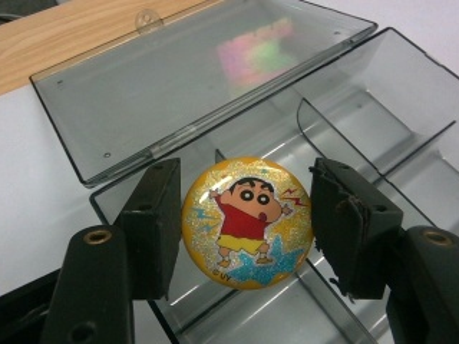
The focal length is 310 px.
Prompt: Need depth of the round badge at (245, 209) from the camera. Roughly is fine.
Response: 9 cm

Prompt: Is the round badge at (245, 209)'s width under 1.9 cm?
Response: no

